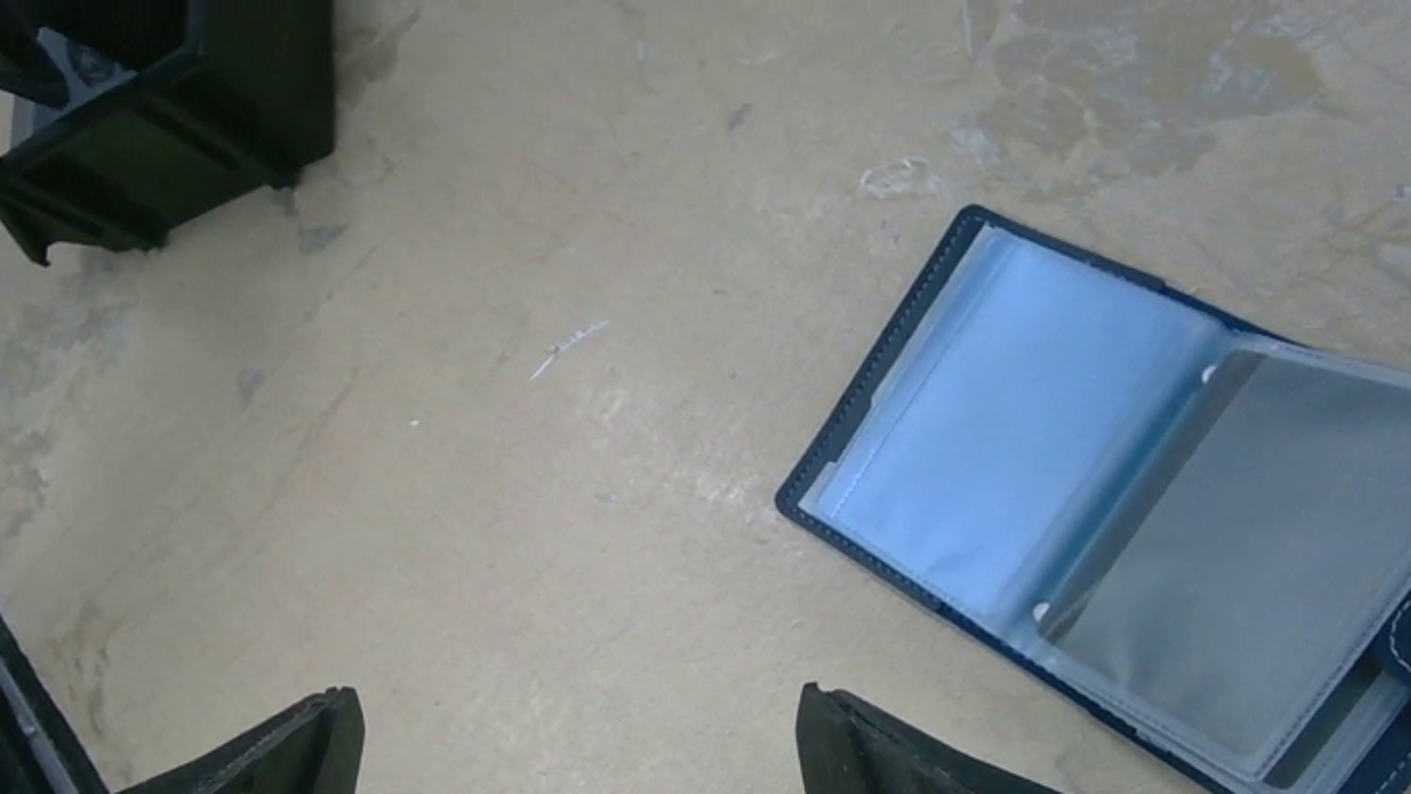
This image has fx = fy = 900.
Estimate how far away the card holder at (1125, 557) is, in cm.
21.1
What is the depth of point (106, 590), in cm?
41.6
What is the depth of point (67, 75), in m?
0.376
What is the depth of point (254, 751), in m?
0.104
